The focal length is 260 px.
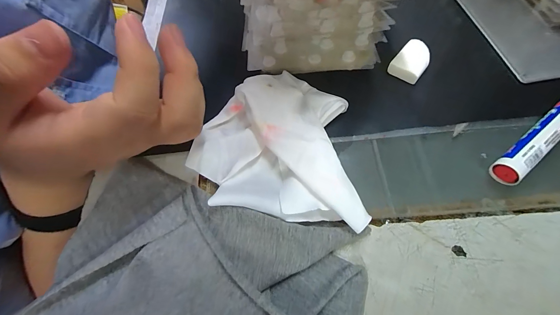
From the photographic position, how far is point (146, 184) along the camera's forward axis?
180 mm

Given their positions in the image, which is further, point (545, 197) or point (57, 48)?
point (545, 197)

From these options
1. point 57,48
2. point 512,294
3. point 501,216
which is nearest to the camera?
point 57,48

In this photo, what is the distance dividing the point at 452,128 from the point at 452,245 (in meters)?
0.085

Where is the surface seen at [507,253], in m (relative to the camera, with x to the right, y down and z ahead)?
(0.134, 0.057, 0.150)

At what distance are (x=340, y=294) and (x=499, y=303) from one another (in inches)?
3.37

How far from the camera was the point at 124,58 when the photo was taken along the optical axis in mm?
111

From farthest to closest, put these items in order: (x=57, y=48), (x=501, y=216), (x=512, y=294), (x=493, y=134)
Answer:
(x=493, y=134), (x=501, y=216), (x=512, y=294), (x=57, y=48)

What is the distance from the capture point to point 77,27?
22.2cm

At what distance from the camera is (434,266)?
0.488 feet

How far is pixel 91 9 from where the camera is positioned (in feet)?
0.774

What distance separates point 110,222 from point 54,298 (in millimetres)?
47

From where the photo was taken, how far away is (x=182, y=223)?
0.521ft

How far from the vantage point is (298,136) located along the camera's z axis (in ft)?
0.556

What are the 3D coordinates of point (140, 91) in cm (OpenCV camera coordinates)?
(-6.2, -3.0, 11.4)

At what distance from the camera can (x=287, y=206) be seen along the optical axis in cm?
15.5

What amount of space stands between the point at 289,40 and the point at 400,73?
0.096 meters

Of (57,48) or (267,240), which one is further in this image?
(267,240)

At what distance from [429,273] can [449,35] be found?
34.1cm

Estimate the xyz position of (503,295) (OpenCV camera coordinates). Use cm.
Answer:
(12.3, 7.6, 14.0)

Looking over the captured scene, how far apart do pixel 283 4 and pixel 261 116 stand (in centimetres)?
8.2

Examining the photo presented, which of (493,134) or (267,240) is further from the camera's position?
(493,134)

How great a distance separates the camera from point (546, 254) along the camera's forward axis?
14.9cm
